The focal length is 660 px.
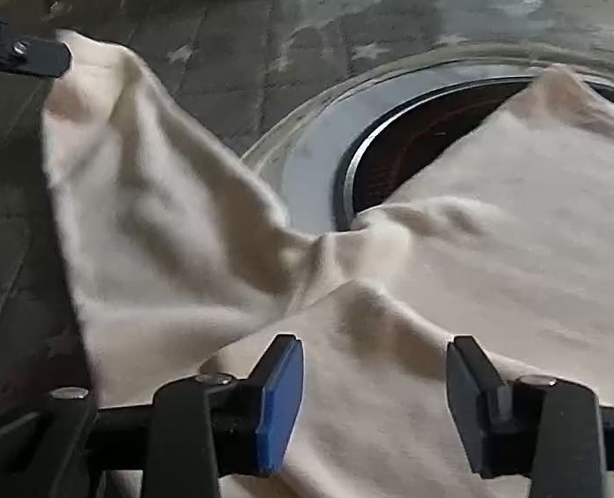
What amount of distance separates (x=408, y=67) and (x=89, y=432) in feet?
1.183

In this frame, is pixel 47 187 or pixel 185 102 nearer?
pixel 47 187

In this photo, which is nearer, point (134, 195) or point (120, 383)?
point (120, 383)

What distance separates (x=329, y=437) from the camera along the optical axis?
7.73 inches

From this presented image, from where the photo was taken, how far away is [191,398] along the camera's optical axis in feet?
0.322

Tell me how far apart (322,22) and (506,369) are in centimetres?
33.5

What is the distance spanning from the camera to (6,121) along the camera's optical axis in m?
0.394

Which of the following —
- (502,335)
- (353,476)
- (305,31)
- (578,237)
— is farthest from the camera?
(305,31)

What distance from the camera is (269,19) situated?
482 mm

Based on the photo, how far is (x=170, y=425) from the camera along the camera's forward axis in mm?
90

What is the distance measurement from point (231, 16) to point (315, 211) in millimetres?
253

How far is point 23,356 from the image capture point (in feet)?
0.800

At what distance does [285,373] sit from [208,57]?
1.176 ft

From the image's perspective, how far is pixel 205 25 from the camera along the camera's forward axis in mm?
480

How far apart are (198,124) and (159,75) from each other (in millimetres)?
79

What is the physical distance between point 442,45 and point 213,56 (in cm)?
15.7

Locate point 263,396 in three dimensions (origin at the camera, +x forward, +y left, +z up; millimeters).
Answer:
(105, 7, -24)

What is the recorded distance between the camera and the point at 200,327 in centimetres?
23.6

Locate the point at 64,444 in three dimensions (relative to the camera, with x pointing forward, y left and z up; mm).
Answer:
(82, 33, -26)

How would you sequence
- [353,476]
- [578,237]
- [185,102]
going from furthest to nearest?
[185,102] > [578,237] > [353,476]

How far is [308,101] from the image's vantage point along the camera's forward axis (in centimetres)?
38.0

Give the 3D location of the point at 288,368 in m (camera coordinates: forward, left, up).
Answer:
(0.121, 0.004, -0.022)

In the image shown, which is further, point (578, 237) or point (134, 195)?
point (134, 195)
